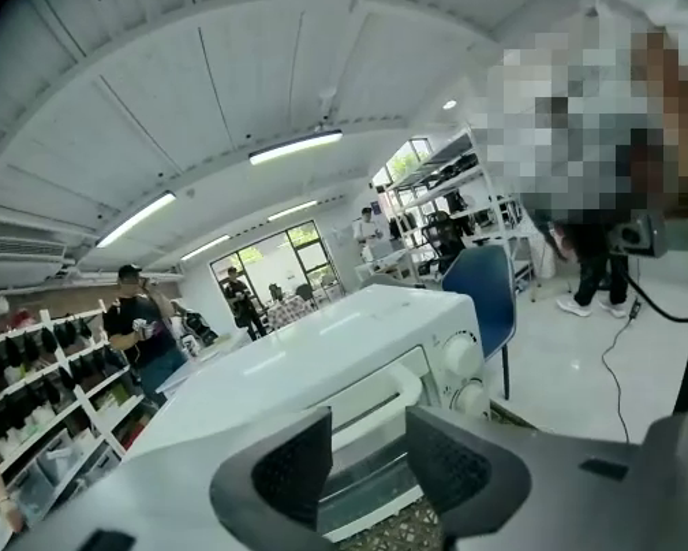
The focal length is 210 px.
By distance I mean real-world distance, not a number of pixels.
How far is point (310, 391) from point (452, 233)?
2746 millimetres

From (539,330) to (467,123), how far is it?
7.090 ft

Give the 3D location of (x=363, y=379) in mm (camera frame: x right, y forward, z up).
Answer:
(15, 152, -84)

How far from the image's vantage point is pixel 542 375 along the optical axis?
79.3 centimetres

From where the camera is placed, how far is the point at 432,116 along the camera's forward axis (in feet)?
9.680

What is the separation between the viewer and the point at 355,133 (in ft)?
10.276

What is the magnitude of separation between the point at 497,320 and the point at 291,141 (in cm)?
297.1

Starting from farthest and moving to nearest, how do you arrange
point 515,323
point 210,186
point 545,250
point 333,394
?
1. point 210,186
2. point 545,250
3. point 515,323
4. point 333,394

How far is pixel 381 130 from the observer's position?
3.241 meters

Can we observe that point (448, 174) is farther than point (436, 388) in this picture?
Yes

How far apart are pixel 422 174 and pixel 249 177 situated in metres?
3.032

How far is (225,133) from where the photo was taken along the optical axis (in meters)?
2.227

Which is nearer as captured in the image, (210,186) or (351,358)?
(351,358)

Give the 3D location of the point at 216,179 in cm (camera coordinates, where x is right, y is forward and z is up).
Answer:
(-208.4, 305.3, 158.1)

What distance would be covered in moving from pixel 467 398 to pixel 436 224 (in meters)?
2.689

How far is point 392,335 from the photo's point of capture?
0.558 ft

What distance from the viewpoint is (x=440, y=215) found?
250.4cm

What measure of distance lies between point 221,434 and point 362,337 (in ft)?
0.519

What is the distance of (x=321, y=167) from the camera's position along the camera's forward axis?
430.7cm

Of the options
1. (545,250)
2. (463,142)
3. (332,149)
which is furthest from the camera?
(332,149)

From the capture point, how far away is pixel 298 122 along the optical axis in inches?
103.86

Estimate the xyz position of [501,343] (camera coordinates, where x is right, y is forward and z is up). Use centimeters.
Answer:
(69.6, 71.8, -29.0)

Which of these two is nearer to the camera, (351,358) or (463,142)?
(351,358)
